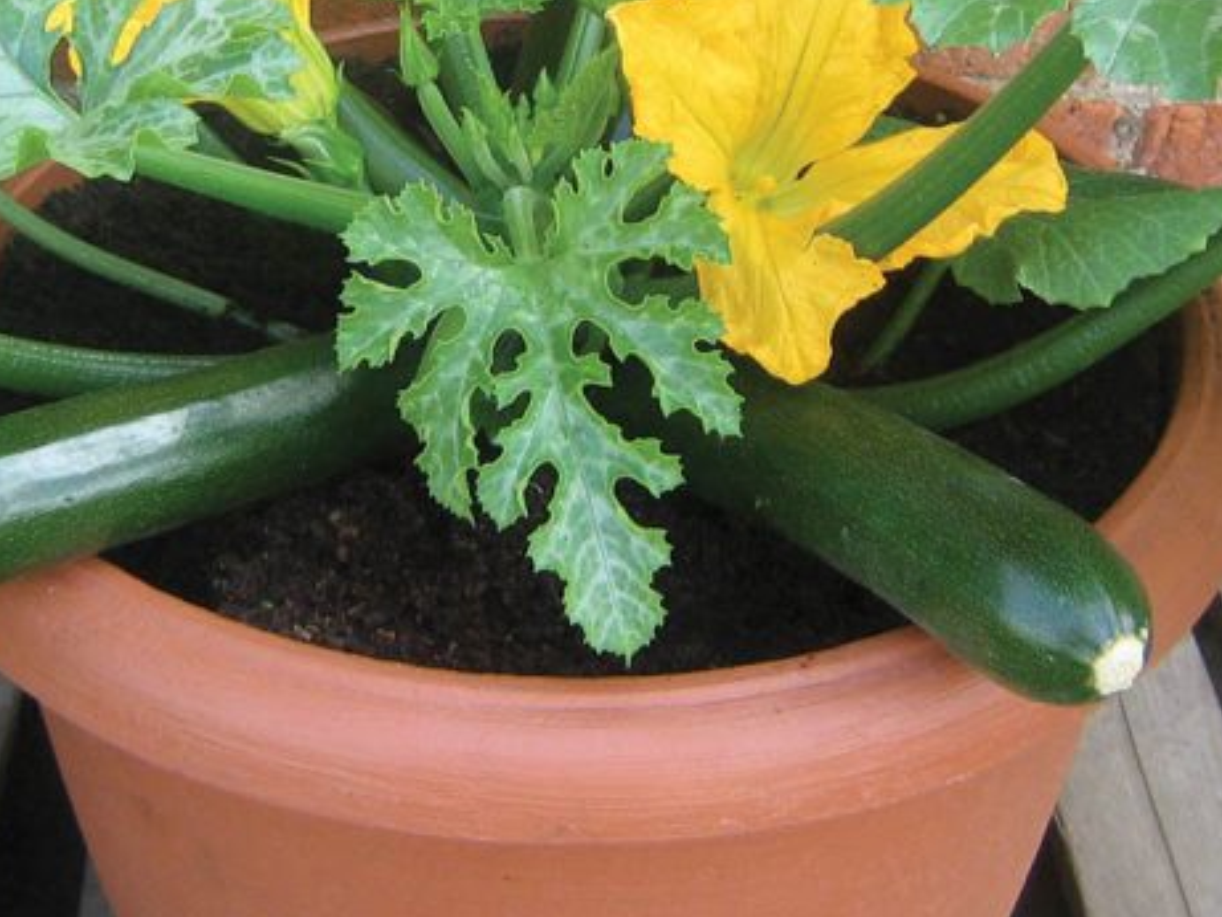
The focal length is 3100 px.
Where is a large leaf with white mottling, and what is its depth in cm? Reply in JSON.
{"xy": [547, 364], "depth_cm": 85.9}
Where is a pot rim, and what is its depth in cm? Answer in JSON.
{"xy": [568, 722], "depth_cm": 84.8}
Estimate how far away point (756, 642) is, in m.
0.926
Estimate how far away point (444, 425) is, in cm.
86.1
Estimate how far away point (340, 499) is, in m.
0.979
